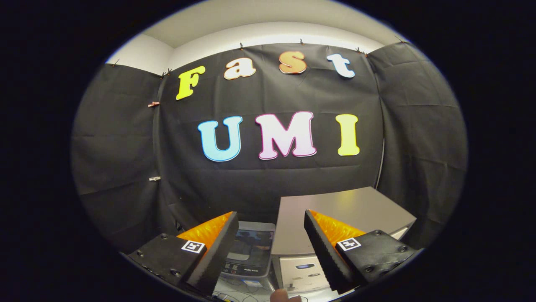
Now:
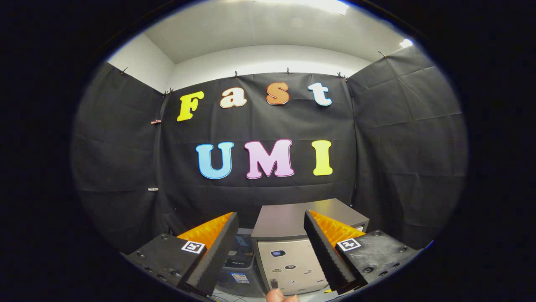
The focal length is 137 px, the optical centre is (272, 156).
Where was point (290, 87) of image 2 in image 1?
[307, 56]
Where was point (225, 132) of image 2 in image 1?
[232, 105]
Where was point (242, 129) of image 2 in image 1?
[252, 101]
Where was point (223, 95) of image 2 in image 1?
[228, 67]
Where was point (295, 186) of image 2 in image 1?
[317, 167]
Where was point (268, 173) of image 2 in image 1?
[285, 153]
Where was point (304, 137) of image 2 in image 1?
[327, 109]
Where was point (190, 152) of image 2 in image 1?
[192, 131]
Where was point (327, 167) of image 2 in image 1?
[353, 145]
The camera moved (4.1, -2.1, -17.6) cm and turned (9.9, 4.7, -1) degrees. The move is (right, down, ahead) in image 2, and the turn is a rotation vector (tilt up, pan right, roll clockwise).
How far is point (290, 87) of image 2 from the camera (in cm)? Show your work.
Same point in image 1: (307, 56)
Lens distortion: too large to triangulate
Estimated depth ≈ 107.9 cm
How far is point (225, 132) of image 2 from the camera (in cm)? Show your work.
Same point in image 1: (232, 105)
Lens distortion: too large to triangulate
Estimated depth ≈ 103.8 cm
